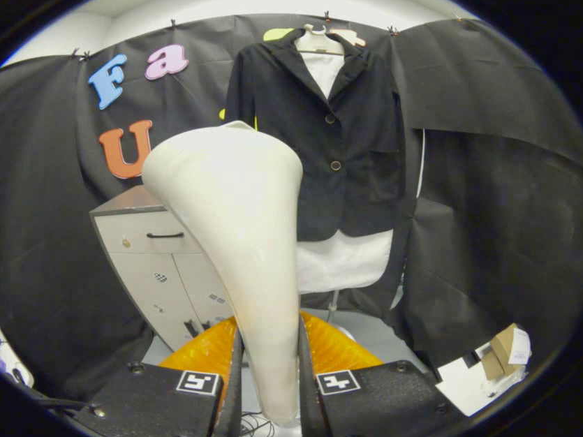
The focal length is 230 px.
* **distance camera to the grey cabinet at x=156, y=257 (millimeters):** 547
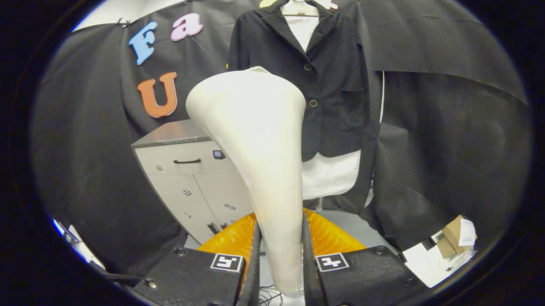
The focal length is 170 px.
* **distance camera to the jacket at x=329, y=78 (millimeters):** 447
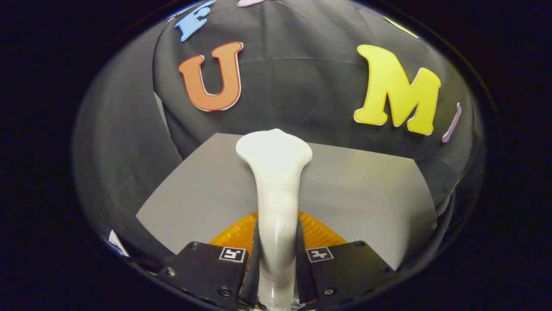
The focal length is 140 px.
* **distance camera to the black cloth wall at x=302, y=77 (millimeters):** 305
